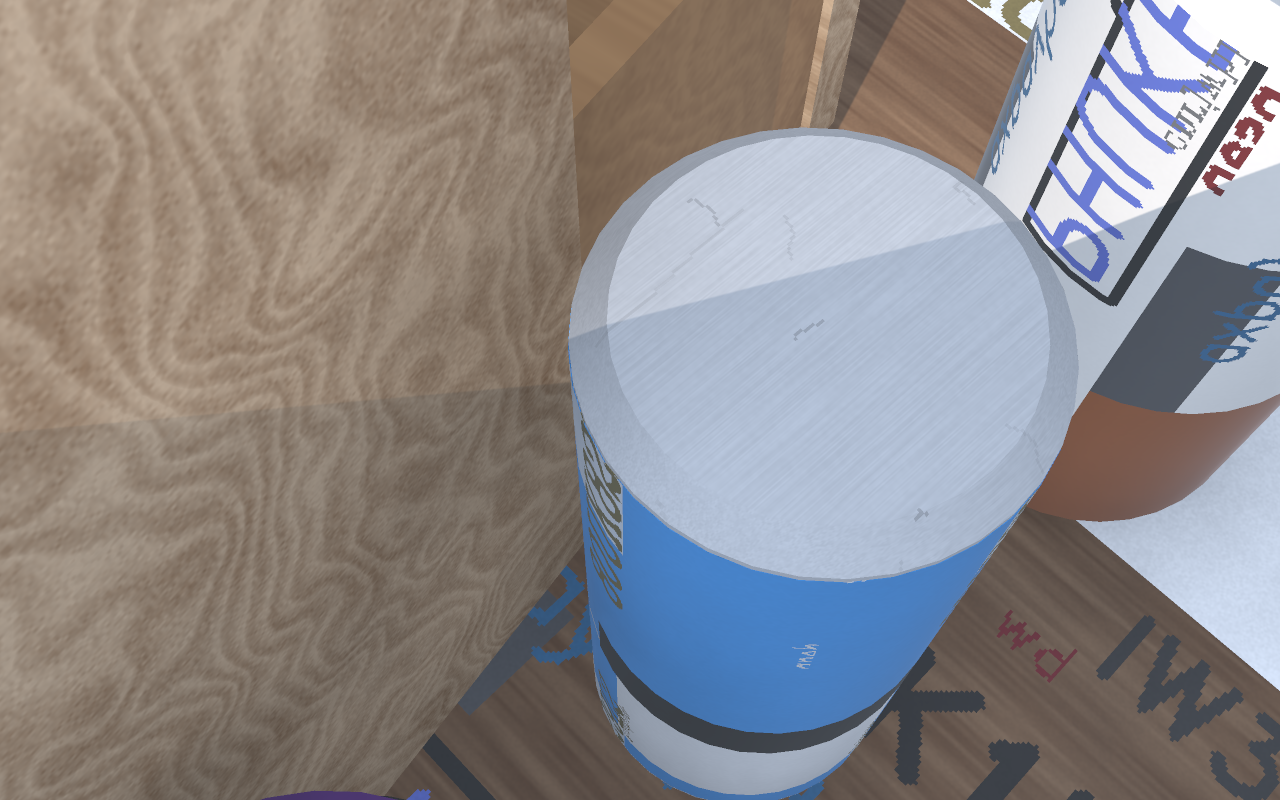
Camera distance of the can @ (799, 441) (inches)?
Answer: 5.4 inches
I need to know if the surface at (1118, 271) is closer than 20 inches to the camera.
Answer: Yes
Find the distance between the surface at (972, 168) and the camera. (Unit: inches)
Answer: 12.3 inches
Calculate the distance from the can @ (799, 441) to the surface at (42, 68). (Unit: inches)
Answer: 3.0 inches
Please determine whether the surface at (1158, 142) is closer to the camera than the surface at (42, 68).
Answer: No
